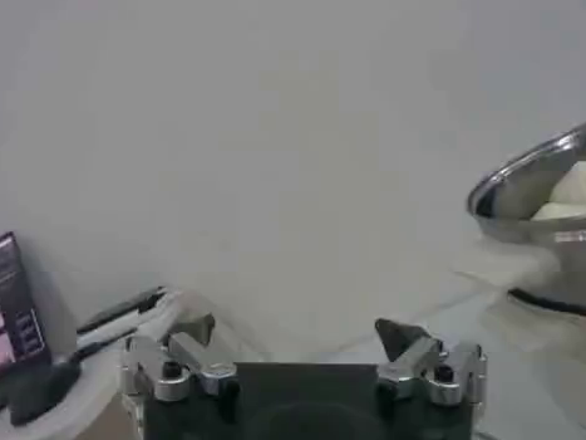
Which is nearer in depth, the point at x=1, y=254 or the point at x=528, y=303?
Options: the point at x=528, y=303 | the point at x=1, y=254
the point at x=528, y=303
